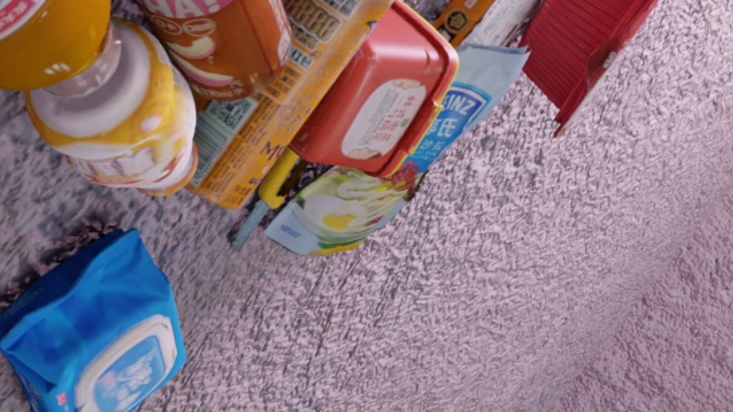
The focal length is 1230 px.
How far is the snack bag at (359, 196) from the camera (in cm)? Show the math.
Opposite edges: (293, 252), (524, 48)
Actual size ≈ 19.6 cm
Size in pixels = sqrt((524 - 293)^2 + (252 - 48)^2) = 308 px
Depth = focal length * actual size / size in pixels = 1230 * 19.6 / 308 = 78.3 cm
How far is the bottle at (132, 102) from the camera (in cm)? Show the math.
Opposite edges: (25, 93), (193, 172)
Actual size ≈ 8.1 cm
Size in pixels = sqrt((193 - 25)^2 + (172 - 93)^2) = 186 px
Depth = focal length * actual size / size in pixels = 1230 * 8.1 / 186 = 53.6 cm
